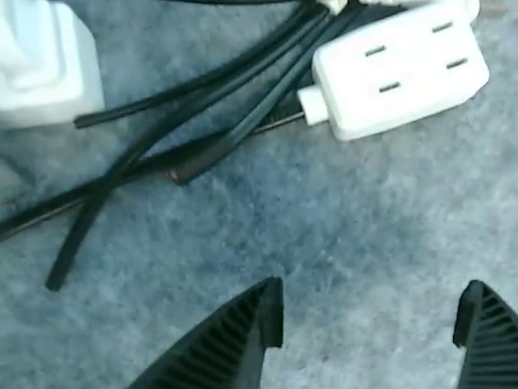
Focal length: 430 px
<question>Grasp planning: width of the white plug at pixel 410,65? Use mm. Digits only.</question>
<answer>32</answer>
